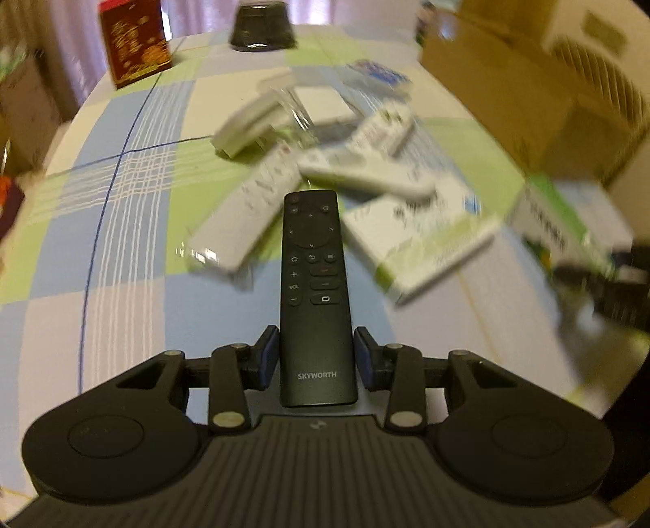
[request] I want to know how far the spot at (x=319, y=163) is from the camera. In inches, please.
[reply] 9.5 inches.
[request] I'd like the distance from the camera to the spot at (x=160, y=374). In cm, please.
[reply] 8.3 centimetres.
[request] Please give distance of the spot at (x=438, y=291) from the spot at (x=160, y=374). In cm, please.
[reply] 18.8 centimetres.
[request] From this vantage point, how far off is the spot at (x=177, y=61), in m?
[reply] 0.415 metres.
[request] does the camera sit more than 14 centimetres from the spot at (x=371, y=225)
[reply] Yes.
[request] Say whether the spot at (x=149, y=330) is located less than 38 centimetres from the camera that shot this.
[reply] Yes.
